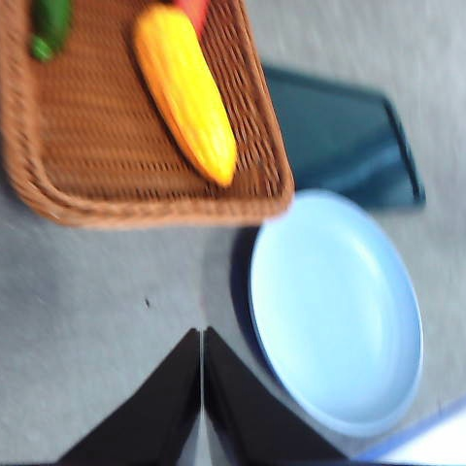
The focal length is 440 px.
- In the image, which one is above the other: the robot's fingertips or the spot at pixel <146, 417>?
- The robot's fingertips.
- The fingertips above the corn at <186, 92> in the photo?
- No.
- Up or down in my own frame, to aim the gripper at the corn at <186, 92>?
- Up.
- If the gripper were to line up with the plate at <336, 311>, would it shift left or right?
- Right.
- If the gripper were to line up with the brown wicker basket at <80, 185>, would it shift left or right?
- Left.
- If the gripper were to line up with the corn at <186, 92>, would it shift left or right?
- Left.
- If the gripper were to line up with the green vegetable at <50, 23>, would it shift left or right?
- Left.
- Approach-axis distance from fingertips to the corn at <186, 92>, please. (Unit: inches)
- 9.1 in.
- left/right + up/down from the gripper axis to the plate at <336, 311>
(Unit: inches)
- Right: 4.7 in, down: 5.3 in.
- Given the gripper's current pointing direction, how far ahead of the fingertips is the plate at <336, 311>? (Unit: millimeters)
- 244 mm.
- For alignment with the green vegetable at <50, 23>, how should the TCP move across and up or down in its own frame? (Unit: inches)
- Left: 3.9 in, up: 3.9 in.
